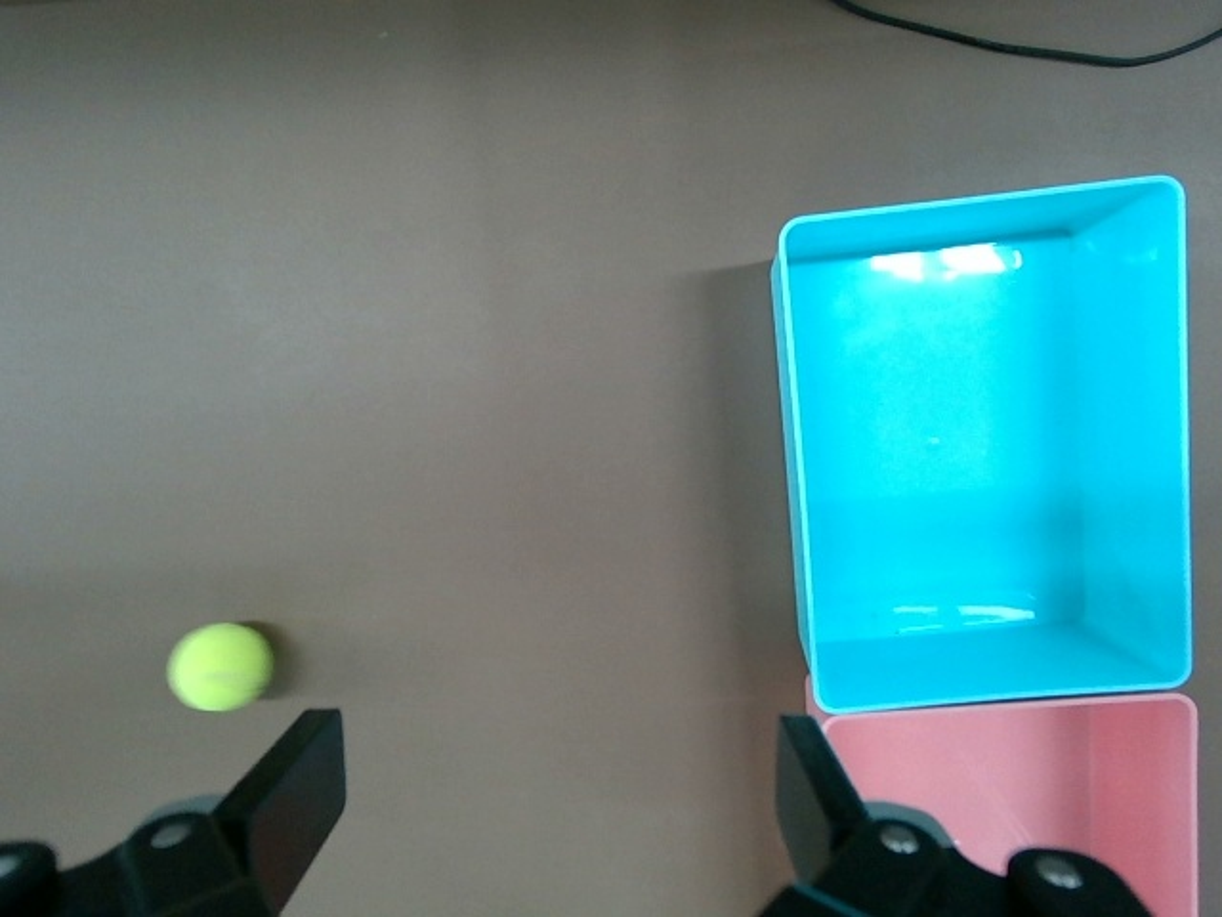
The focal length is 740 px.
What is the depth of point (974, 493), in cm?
55.3
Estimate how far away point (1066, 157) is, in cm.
51.6
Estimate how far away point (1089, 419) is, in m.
0.528
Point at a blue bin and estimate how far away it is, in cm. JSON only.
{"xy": [982, 362], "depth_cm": 54.0}
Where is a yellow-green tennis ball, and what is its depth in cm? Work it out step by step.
Location: (218, 669)
Opposite edges: (219, 623), (219, 709)
Size in pixels = 709 - 623 = 86 px
Real size ≈ 6.4 cm
Distance from the camera = focal length · real size / size in pixels = 740 · 6.4 / 86 = 55.1 cm
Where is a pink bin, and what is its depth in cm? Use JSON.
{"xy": [1093, 774], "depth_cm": 56.5}
